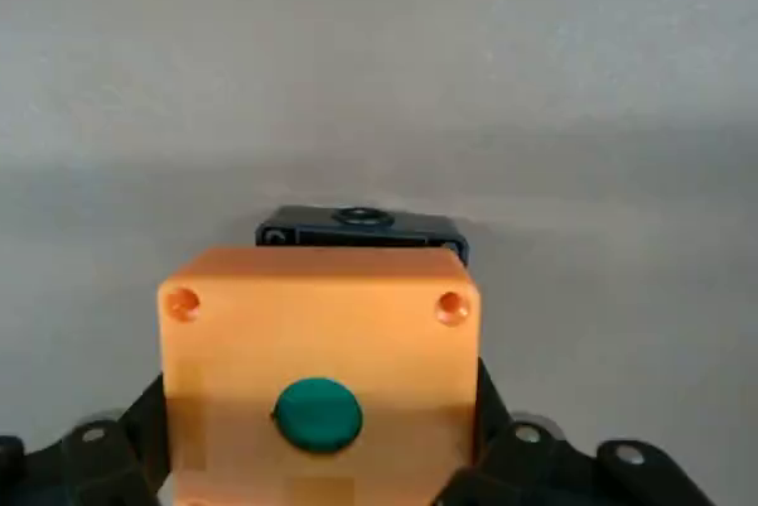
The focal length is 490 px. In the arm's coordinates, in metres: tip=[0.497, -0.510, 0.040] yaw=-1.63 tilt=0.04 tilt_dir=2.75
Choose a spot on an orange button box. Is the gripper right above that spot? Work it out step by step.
Orange button box: at (317, 372)
Where the gripper would land: (330, 368)
Offset right in the image ≈ 0.001 m
Offset up in the image ≈ 0.019 m
Image right, in the arm's axes = (cos(yaw), sin(yaw)) = (cos(-1.63), sin(-1.63)) = (-0.059, -0.998)
Image up, in the arm's axes = (-sin(yaw), cos(yaw)) = (0.998, -0.059)
Move = offset right * image right + offset up * image up = 0.001 * (-0.059, -0.998) + 0.019 * (0.998, -0.059) = (0.019, -0.002) m
Target = tip + move = (0.497, -0.510) + (0.019, -0.002) = (0.516, -0.512) m
Distance to move = sqrt(0.019^2 + (-0.002)^2) = 0.019 m
Lined up (within 0.02 m)? 0.019 < 0.02, so yes
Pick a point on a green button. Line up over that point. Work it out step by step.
Green button: at (317, 415)
Where the gripper would land: (330, 368)
Offset right in the image ≈ 0.001 m
Offset up in the image ≈ 0.008 m (measured parallel to the ground, though from here the point appears below the landing spot)
Image right, in the arm's axes = (cos(yaw), sin(yaw)) = (cos(-1.63), sin(-1.63)) = (-0.059, -0.998)
Image up, in the arm's axes = (-sin(yaw), cos(yaw)) = (0.998, -0.059)
Move = offset right * image right + offset up * image up = 0.001 * (-0.059, -0.998) + 0.008 * (0.998, -0.059) = (0.008, -0.001) m
Target = tip + move = (0.497, -0.510) + (0.008, -0.001) = (0.505, -0.511) m
Distance to move = sqrt(0.008^2 + (-0.001)^2) = 0.008 m
Lined up to begin with (within 0.02 m)? 0.008 < 0.02, so yes
